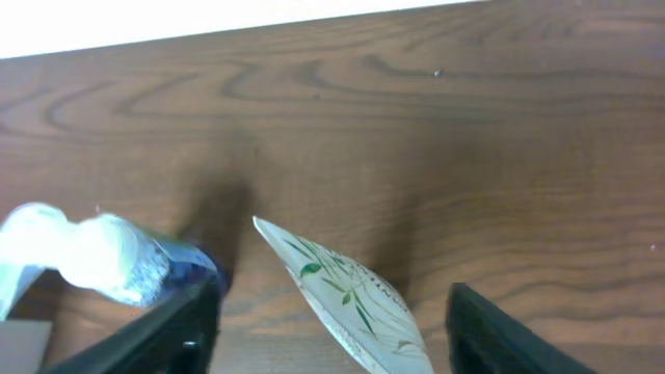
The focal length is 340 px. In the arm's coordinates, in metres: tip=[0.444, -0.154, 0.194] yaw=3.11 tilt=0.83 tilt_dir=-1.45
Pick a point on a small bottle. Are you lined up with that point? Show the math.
Small bottle: at (114, 258)
Spot straight below the gripper: (370, 319)
Gap right in the image ≈ -0.144 m
Gap up in the image ≈ 0.031 m
Image right, in the arm's axes = (cos(yaw), sin(yaw)) = (cos(3.11), sin(3.11)) = (-1.000, 0.032)
Image up, in the arm's axes = (-sin(yaw), cos(yaw)) = (-0.032, -1.000)
Move = gap right × image right + gap up × image up = -0.144 × (-1.000, 0.032) + 0.031 × (-0.032, -1.000) = (0.143, -0.036) m
Goal = tip + move = (0.444, -0.154) + (0.143, -0.036) = (0.587, -0.190) m
Distance to move = √(0.143² + (-0.036)²) = 0.147 m
Lined up (within 0.02 m)? 0.147 ≥ 0.02, so no
